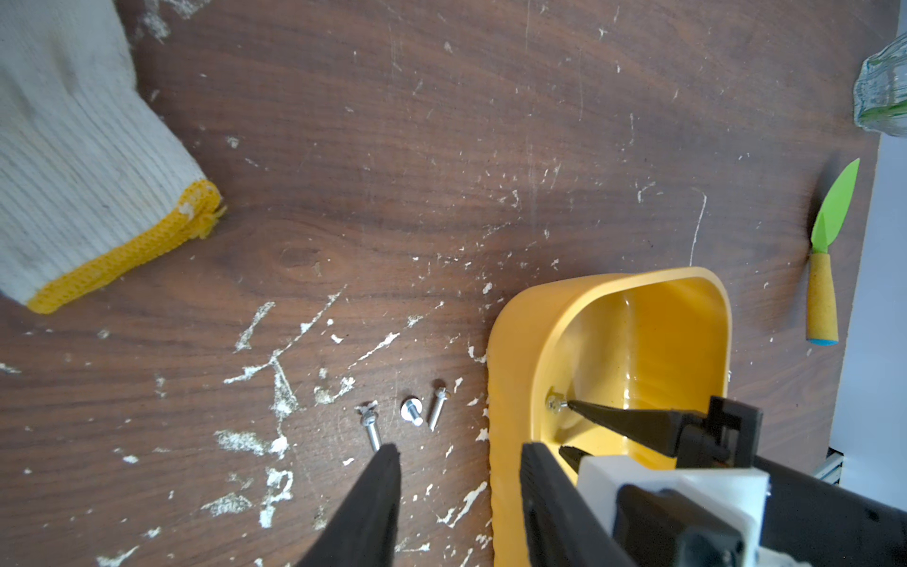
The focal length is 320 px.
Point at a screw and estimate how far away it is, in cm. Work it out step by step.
Location: (442, 390)
Edge pixels: (429, 426), (444, 387)
Apparent span = √((444 − 429)² + (426 − 387)²) = 42 px
Real span ≈ 2.4 cm
Distance = focal length × real span / apparent span = 320 × 2.4 / 42 = 18.3 cm
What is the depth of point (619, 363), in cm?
26.1
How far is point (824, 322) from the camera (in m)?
0.366
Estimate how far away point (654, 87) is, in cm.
24.4
